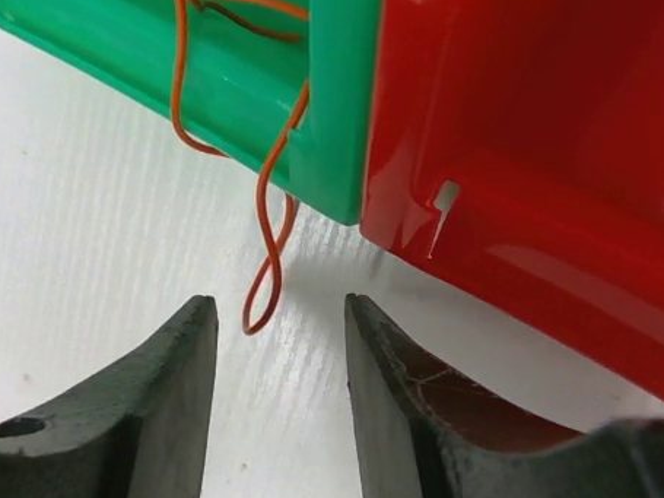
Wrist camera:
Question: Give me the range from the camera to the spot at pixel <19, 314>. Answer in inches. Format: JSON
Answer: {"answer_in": 8.1}

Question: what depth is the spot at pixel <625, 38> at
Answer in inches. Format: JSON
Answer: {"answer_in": 5.2}

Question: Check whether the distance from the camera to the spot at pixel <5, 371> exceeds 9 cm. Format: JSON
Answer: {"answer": true}

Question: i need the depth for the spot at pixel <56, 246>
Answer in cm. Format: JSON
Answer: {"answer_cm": 19.6}

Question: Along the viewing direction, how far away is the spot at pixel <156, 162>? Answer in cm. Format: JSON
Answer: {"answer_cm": 17.9}

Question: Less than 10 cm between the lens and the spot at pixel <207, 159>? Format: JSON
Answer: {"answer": false}

